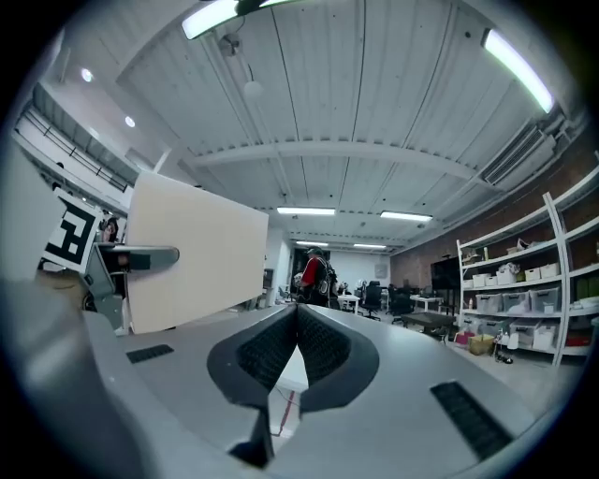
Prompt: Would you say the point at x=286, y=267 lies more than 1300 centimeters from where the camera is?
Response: no

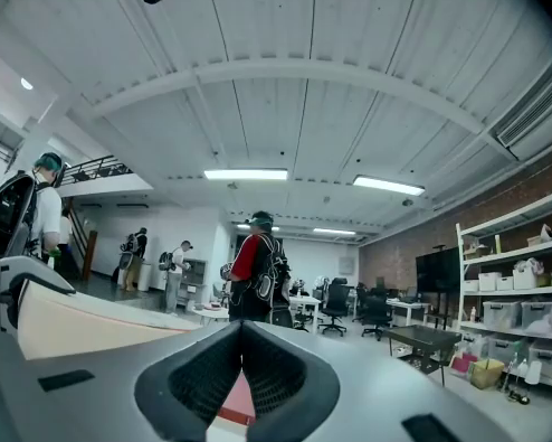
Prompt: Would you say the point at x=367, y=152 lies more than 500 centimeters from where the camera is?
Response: no

